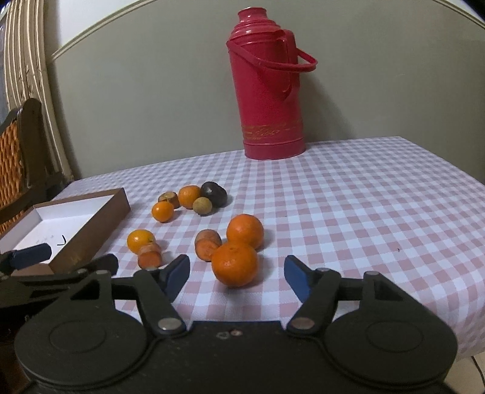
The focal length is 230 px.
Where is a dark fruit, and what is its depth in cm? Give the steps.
Position in the image: (211, 190)
Edge pixels: (203, 184), (226, 203)
Span in pixels = sqrt((226 - 203)^2 + (203 - 184)^2) = 30 px
True span: about 4.4 cm
Distance from the camera = focal length * true span / span in pixels = 230 * 4.4 / 30 = 33.7 cm
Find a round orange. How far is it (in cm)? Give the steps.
Position in the image: (235, 260)
Edge pixels: (211, 263), (258, 265)
Span in pixels = sqrt((258 - 211)^2 + (265 - 263)^2) = 47 px
True span: about 3.9 cm
Distance from the camera = focal length * true span / span in pixels = 230 * 3.9 / 47 = 19.1 cm
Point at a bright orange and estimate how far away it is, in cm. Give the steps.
Position in the image: (189, 193)
Edge pixels: (182, 205), (194, 185)
Span in pixels = sqrt((194 - 182)^2 + (205 - 185)^2) = 23 px
True span: about 3.5 cm
Distance from the camera = focal length * true span / span in pixels = 230 * 3.5 / 23 = 35.0 cm
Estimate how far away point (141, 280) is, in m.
0.084
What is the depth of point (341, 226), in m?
0.239
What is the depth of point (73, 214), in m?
0.392
